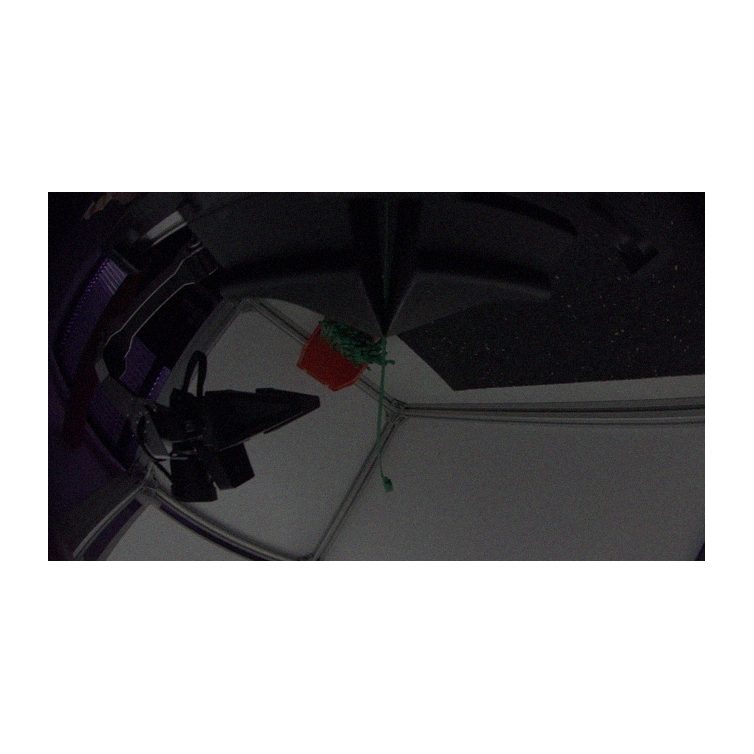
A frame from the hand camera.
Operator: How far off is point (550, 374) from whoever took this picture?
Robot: about 32.7 cm
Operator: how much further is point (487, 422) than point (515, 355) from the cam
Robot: about 21.8 cm
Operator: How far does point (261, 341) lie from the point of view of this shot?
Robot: about 68.6 cm
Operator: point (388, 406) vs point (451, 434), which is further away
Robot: point (388, 406)
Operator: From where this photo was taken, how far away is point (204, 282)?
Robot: about 93.3 cm
